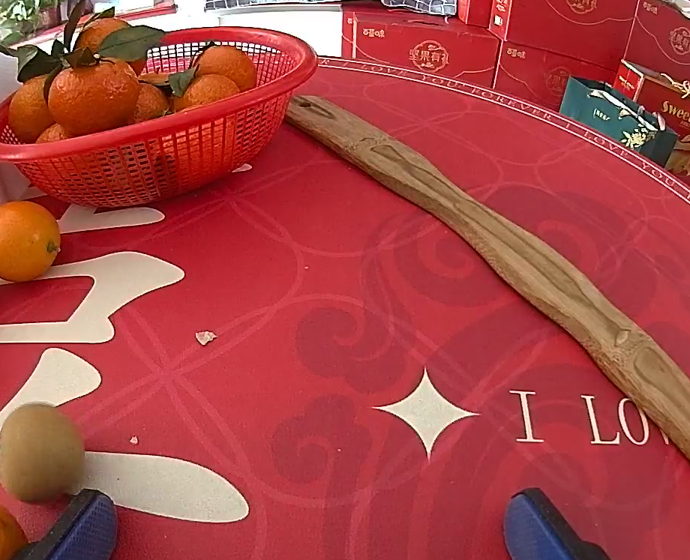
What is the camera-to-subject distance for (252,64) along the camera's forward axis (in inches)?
9.23

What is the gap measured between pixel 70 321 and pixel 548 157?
0.864 ft

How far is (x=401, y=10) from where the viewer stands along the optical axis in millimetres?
1261

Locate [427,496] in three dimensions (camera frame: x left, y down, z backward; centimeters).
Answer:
(-2.2, 5.5, -10.9)

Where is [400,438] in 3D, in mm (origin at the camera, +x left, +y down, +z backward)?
(-16, 43, -121)

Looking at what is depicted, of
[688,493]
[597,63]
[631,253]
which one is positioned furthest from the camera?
[597,63]

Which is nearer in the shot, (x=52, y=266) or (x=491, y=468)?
(x=491, y=468)

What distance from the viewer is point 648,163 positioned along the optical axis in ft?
0.93

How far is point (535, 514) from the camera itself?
3.47 inches

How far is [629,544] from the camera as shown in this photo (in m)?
0.10

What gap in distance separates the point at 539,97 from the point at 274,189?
4.176 feet

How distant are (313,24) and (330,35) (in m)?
0.06

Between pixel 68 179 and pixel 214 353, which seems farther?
pixel 68 179

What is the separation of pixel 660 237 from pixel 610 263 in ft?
0.20

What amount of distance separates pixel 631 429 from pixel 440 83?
0.28 meters

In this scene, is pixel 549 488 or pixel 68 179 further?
pixel 68 179

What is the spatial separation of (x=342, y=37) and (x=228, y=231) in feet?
4.21

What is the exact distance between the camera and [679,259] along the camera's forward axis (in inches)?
7.87

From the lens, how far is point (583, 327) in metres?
0.15

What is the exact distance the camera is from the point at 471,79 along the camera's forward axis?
120.2cm

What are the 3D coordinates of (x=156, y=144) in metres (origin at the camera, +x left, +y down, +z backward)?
(0.068, -0.053, -0.156)

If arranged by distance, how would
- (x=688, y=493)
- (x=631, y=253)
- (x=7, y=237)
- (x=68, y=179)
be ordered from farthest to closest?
(x=631, y=253) → (x=68, y=179) → (x=7, y=237) → (x=688, y=493)

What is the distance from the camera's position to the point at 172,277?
0.529 feet
